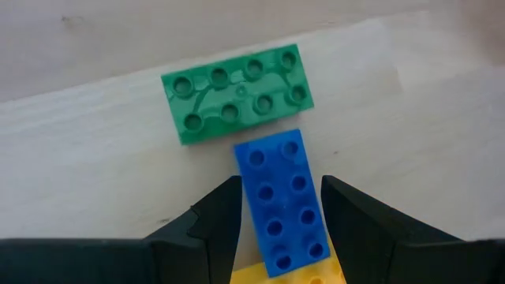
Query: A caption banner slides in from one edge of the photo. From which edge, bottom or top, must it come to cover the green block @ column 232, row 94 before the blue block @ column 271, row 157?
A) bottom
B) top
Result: B
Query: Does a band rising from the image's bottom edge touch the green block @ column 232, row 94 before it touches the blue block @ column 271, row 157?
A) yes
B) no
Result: B
